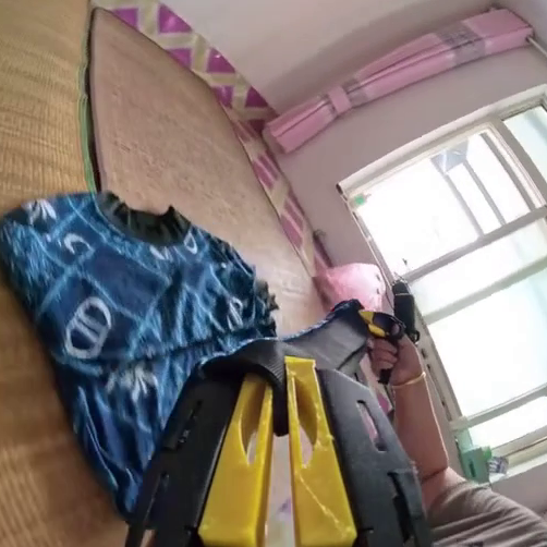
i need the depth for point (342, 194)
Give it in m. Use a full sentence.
Relative to the camera, point (342, 194) sits at a depth of 2.321 meters.
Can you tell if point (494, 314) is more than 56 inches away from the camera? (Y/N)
Y.
